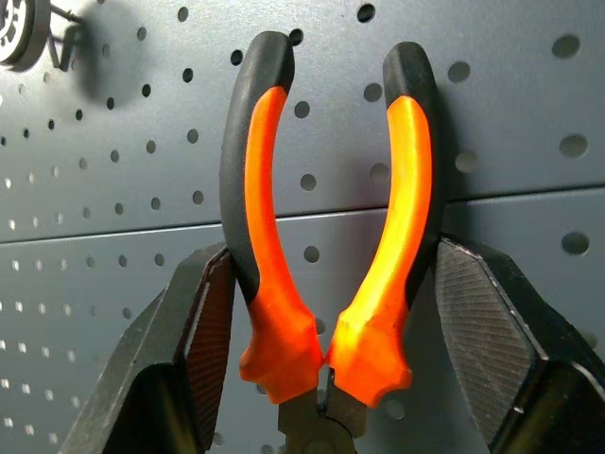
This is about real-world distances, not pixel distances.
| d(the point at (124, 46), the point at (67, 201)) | 8.6 cm |
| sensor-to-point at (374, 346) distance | 8.2 cm |
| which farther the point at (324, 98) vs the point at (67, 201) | The point at (67, 201) |
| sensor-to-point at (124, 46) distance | 17.1 cm |
